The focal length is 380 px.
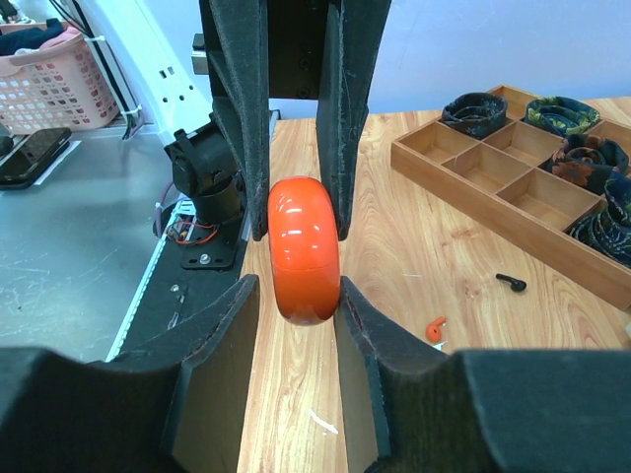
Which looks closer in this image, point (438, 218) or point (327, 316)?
point (327, 316)

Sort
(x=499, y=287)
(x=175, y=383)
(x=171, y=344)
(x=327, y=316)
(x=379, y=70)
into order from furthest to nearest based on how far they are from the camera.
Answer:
(x=379, y=70), (x=499, y=287), (x=327, y=316), (x=171, y=344), (x=175, y=383)

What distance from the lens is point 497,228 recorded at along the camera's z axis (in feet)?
1.578

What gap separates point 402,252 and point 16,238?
57.2 centimetres

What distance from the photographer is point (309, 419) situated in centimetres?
35.4

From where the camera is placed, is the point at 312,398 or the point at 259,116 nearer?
the point at 259,116

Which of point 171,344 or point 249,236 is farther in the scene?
point 249,236

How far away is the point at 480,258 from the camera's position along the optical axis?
46.2cm

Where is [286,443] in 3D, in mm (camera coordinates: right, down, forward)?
(-23, 188, 341)

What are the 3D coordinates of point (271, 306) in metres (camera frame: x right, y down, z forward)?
(-0.048, 0.085, 0.446)

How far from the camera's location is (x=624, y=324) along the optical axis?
15.14 inches

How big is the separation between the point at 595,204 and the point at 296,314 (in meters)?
0.467

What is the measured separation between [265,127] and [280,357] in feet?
1.062

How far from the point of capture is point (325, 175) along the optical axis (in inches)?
5.25

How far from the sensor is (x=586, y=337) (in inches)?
14.93

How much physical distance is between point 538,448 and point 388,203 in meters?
0.530

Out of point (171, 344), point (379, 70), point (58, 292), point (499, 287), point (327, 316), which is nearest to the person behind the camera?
point (171, 344)

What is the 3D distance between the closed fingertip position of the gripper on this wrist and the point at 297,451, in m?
0.254

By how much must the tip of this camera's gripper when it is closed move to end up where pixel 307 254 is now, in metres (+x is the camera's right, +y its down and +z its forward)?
(0.005, -0.014, -0.042)

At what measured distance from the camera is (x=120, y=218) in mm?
585

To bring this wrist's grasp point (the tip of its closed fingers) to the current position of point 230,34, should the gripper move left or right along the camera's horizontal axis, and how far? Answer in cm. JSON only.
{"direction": "left", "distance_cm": 1.8}

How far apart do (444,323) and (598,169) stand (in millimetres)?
255

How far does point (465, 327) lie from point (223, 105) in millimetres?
345

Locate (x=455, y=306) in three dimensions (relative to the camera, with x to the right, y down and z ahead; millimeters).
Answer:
(156, 80, 420)

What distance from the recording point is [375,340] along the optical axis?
0.085 m

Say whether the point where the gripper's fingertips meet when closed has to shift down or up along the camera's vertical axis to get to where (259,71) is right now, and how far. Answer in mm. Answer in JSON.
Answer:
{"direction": "up", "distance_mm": 69}

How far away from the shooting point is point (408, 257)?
0.476m
